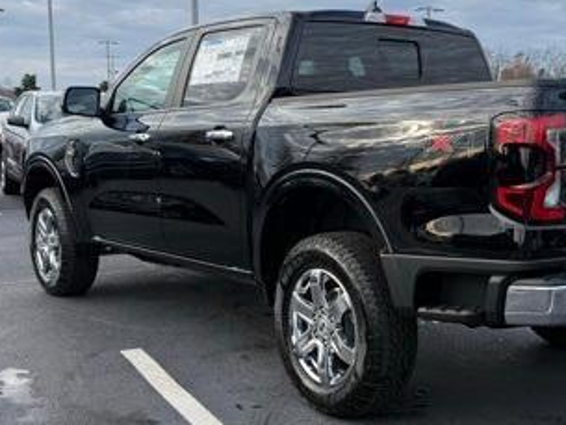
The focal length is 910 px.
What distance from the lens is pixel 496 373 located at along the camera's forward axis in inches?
196

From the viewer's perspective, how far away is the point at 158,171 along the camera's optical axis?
579 cm

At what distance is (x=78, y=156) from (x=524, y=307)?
13.6 ft

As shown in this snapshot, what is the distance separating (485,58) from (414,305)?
8.44 feet

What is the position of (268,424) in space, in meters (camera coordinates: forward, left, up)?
(4.34, 0.07, -1.00)

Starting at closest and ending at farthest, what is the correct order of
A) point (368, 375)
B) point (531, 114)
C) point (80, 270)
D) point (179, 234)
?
point (531, 114) < point (368, 375) < point (179, 234) < point (80, 270)

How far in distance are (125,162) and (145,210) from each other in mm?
393

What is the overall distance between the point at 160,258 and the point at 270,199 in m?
1.61

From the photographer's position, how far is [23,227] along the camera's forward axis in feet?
37.1

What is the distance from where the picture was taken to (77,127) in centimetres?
687

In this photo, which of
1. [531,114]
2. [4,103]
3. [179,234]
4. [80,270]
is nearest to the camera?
[531,114]

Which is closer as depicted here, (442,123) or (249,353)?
(442,123)

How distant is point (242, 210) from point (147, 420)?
1216mm

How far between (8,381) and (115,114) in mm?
2054

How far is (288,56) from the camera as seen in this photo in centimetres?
496

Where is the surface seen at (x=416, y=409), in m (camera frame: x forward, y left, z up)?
(4.48, -0.66, -0.98)

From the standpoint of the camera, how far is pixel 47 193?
7248 millimetres

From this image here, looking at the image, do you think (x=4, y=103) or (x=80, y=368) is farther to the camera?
(x=4, y=103)

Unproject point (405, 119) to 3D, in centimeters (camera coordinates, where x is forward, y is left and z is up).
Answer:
(386, -52, 40)

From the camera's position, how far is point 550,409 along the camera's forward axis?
4.41m

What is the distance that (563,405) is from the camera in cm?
445

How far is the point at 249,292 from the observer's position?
727cm

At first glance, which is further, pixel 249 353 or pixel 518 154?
pixel 249 353
